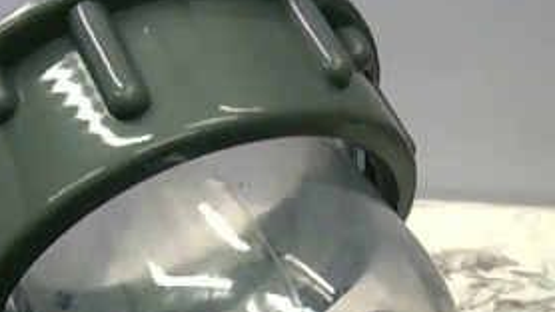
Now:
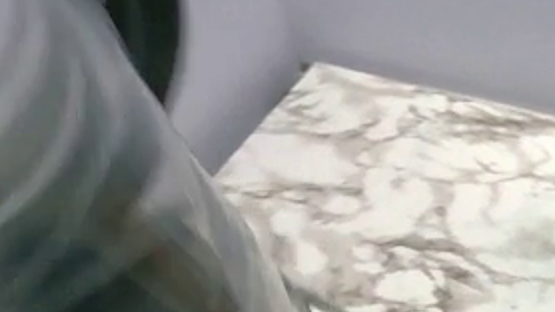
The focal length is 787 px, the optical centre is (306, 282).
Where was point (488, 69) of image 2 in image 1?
hidden
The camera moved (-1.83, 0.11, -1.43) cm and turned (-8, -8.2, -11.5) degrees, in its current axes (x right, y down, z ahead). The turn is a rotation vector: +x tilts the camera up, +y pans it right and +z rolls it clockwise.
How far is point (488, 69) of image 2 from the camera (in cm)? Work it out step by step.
In image 1: hidden, so can't triangulate
Estimated depth ≈ 82.3 cm
